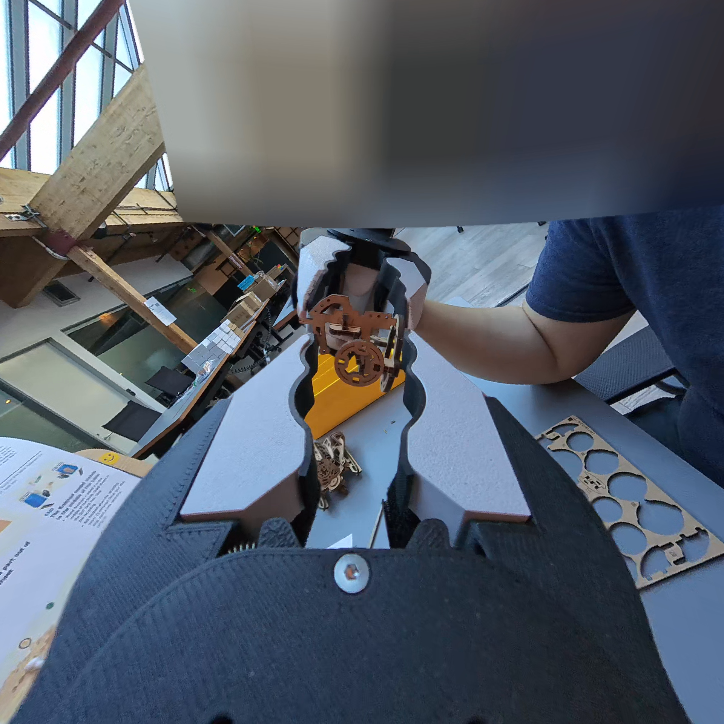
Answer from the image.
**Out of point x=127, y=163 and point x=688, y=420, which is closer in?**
Point x=688, y=420

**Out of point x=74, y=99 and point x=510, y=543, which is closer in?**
Point x=510, y=543

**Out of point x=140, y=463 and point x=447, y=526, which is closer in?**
Point x=447, y=526

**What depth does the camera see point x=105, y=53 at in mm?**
4711mm

